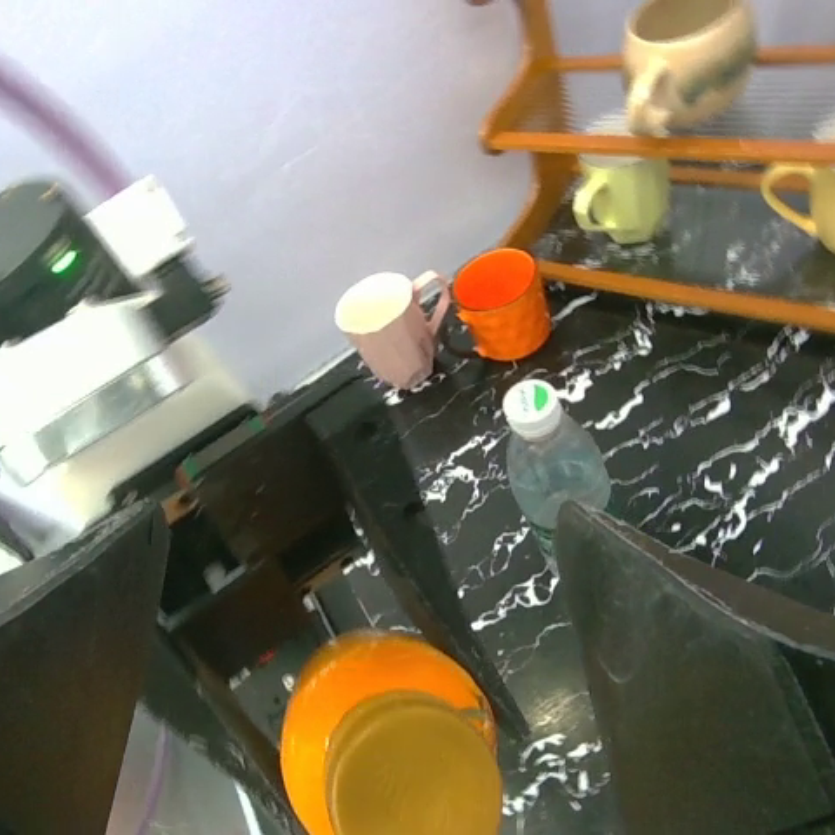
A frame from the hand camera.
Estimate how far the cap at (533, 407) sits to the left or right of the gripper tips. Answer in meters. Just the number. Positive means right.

0.102

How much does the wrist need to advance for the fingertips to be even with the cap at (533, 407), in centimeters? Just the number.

18.3

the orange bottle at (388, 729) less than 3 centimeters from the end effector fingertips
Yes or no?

No.

